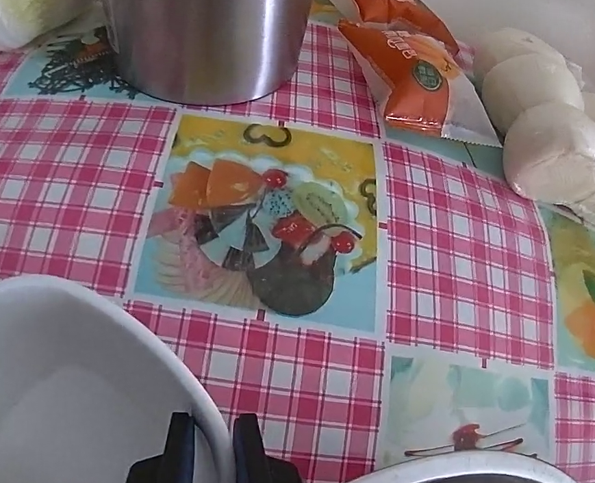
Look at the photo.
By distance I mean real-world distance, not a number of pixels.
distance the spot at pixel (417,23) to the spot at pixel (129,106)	216 mm.
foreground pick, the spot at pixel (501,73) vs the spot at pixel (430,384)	The spot at pixel (430,384).
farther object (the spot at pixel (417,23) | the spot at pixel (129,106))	The spot at pixel (417,23).
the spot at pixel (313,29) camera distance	305 mm.
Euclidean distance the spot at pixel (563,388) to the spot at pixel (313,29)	304 mm.
